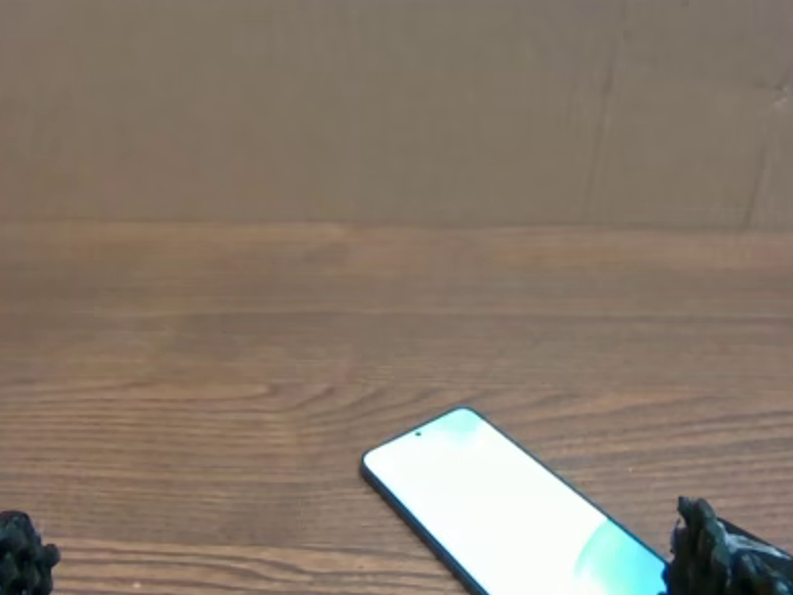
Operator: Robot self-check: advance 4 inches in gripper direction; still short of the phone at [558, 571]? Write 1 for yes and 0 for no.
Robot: 1
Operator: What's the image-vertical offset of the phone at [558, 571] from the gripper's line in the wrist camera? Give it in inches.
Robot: down: 5.9
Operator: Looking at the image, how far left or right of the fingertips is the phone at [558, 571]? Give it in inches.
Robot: right: 3.3
